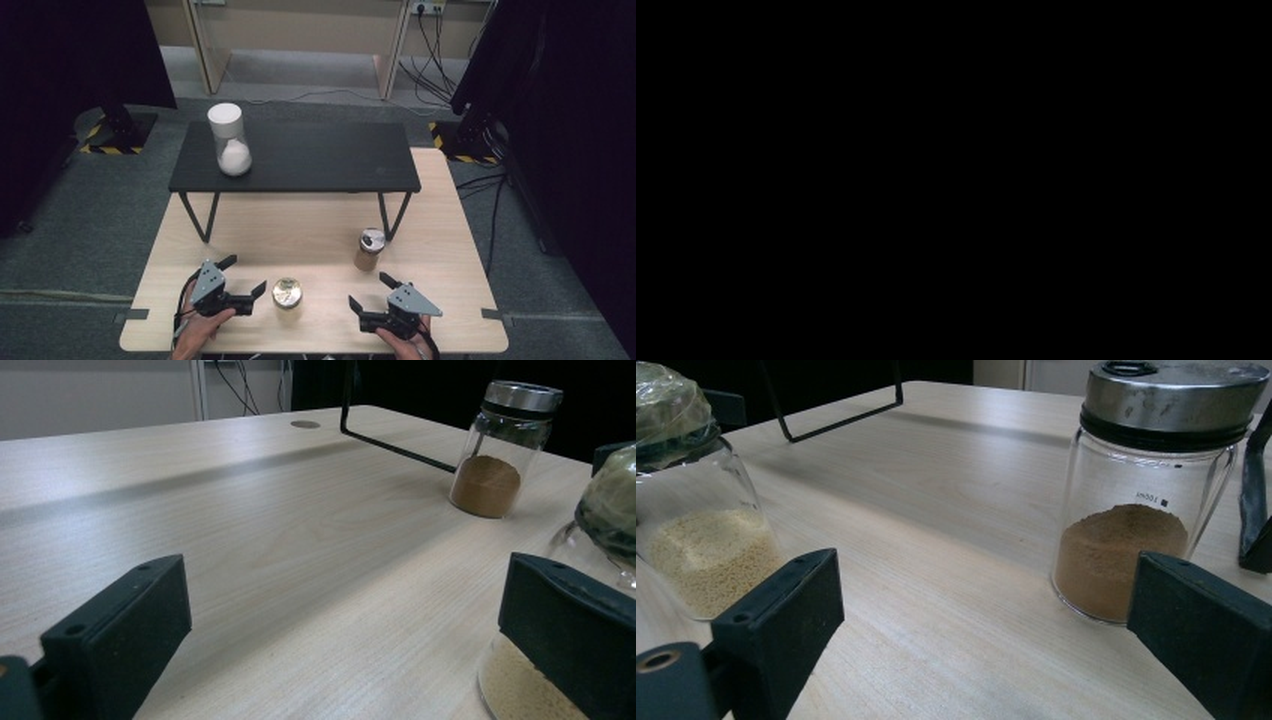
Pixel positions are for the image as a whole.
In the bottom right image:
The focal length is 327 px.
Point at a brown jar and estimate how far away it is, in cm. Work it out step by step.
Pixel: (1144, 510)
Edge pixels: (1071, 451), (1213, 506)
Span in pixels = sqrt((1213 - 1071)^2 + (506 - 451)^2) = 152 px
Actual span: about 5.7 cm
Distance = focal length * actual span / span in pixels = 327 * 5.7 / 152 = 12.3 cm
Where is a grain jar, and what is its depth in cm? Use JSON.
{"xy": [696, 533], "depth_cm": 14.8}
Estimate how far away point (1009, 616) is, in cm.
16.8
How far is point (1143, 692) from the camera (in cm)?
13.3
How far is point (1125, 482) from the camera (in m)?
0.12
